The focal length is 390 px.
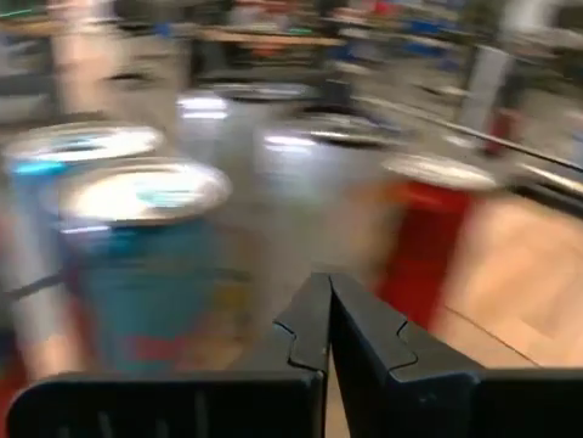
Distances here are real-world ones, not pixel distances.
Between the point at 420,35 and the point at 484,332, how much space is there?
14.346 feet

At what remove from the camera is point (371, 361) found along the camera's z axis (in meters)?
0.066

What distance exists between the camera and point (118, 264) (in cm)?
12.6

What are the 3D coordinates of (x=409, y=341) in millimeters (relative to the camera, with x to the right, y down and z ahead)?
(20, 21, 66)

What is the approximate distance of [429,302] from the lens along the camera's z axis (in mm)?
225

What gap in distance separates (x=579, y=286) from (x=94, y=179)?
0.509m

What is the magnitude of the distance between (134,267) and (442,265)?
0.158m

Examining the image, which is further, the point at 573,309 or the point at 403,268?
the point at 573,309

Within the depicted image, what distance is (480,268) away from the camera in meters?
0.454

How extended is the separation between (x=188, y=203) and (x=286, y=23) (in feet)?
12.860

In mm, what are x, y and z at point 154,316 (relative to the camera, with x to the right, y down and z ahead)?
(-48, 34, 137)

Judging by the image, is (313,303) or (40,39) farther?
(40,39)

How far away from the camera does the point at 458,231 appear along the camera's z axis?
0.204 metres

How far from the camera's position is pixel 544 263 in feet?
1.567

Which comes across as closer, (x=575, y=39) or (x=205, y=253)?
(x=205, y=253)

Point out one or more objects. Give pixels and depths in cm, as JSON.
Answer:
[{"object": "blurred cans", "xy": [146, 231], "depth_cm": 12.2}]

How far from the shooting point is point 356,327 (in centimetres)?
7.4

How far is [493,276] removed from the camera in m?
0.441
